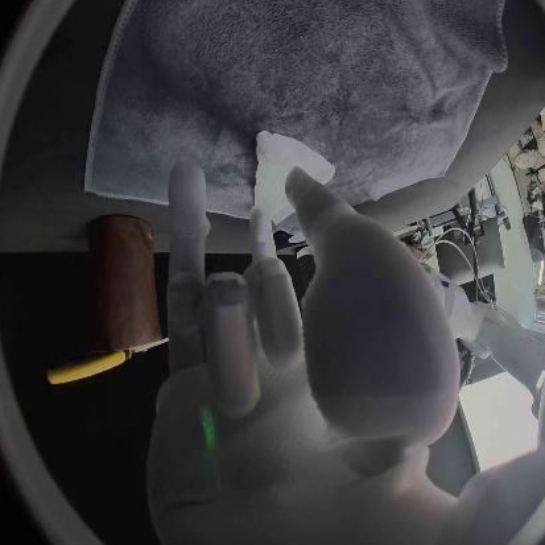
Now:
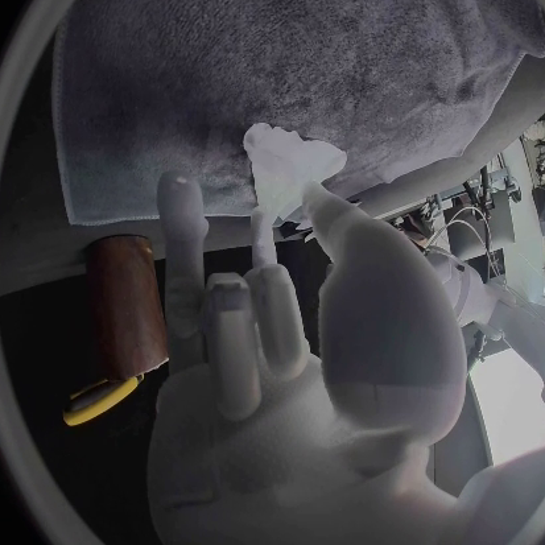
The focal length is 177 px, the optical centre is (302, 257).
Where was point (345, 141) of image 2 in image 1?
[333, 154]
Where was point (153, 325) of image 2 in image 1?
[147, 305]
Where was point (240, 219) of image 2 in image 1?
[239, 222]
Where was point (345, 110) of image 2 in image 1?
[331, 125]
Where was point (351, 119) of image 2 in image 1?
[337, 134]
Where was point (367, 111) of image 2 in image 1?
[351, 128]
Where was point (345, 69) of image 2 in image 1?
[330, 92]
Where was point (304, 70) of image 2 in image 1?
[298, 90]
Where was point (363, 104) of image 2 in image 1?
[347, 122]
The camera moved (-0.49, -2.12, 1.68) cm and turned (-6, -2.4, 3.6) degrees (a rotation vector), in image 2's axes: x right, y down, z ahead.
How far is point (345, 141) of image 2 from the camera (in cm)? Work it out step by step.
Same point in image 1: (333, 154)
Lens distortion: too large to triangulate
Estimated depth ≈ 13.1 cm
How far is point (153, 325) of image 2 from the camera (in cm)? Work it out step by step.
Same point in image 1: (147, 305)
Lens distortion: too large to triangulate
Estimated depth ≈ 14.3 cm
